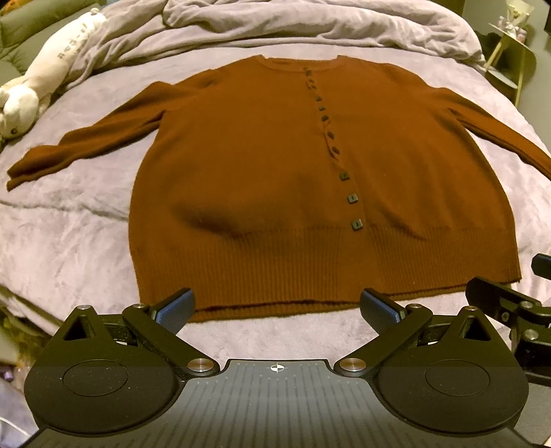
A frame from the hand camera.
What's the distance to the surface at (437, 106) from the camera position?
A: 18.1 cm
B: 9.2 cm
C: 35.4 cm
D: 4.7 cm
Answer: C
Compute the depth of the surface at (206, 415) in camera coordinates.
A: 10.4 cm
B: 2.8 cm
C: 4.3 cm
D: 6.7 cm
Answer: C
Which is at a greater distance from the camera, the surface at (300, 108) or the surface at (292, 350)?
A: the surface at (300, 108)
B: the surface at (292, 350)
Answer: A
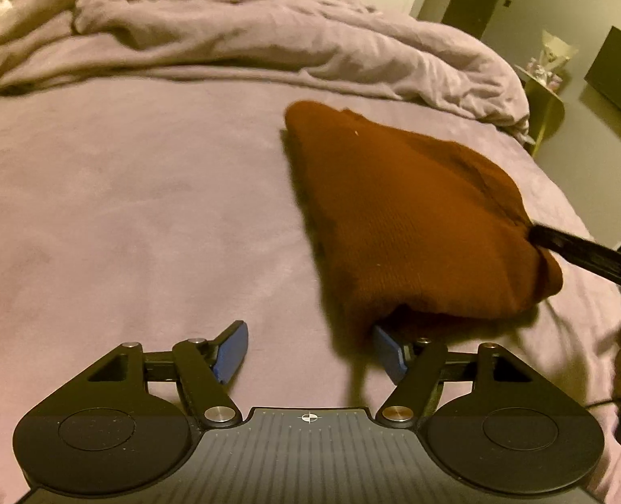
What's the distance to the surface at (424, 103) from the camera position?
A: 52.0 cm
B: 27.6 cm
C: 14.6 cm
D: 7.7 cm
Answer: A
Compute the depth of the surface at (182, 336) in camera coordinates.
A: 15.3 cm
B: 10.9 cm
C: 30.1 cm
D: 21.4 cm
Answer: A
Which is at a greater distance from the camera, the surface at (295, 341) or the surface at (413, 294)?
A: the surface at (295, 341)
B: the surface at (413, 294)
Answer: A
